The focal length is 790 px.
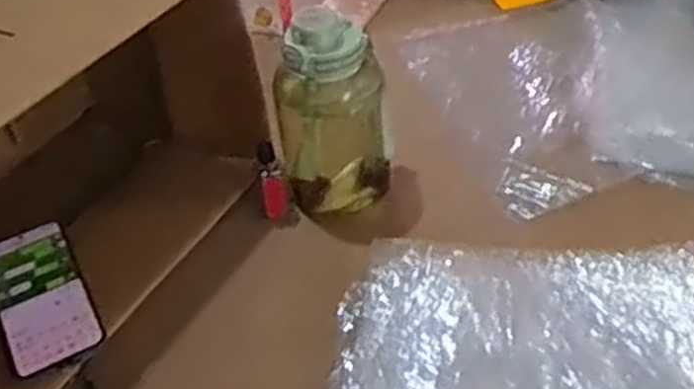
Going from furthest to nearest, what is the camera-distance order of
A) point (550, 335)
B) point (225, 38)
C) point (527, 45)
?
point (527, 45) → point (225, 38) → point (550, 335)

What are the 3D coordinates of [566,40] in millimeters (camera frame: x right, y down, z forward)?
(300, -209, 1038)

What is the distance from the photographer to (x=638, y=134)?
878 millimetres

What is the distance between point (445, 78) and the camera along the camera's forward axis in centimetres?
100.5

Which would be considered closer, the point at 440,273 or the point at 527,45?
the point at 440,273

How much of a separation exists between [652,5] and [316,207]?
59.5cm

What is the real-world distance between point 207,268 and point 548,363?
0.339m

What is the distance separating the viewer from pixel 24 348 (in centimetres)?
70.6

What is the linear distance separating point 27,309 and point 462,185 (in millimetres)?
439

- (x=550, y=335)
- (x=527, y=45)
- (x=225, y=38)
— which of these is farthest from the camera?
(x=527, y=45)

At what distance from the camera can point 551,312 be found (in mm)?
707

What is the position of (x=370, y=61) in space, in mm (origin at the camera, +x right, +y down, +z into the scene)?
(25, -135, 783)

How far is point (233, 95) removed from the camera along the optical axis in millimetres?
848

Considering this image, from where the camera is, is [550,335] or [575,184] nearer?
[550,335]

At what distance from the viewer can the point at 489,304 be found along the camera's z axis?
71.6 centimetres

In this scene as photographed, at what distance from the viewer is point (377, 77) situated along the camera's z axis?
77.4 centimetres

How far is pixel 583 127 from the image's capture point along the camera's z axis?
0.897 m

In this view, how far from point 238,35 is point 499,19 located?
18.20 inches

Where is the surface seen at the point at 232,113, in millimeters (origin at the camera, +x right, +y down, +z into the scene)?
(-122, -91, 861)

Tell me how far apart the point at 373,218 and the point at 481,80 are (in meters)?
0.269

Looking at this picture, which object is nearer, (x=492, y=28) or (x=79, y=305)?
(x=79, y=305)

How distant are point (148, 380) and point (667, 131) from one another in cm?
60.3

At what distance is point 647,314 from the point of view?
0.690 m
